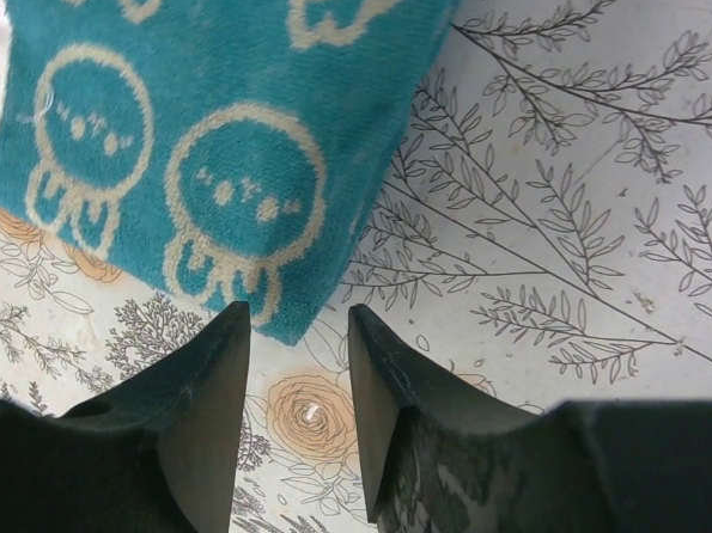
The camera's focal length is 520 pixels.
Operator: Does the end effector have to travel left to line up with the teal towel at pixel 201,84?
a) Yes
b) No
Robot: a
Operator: In the direction the gripper is pointing, how far off is the teal towel at pixel 201,84?
a) 4.7 cm
b) 21.3 cm
c) 12.9 cm
d) 7.8 cm
Robot: a
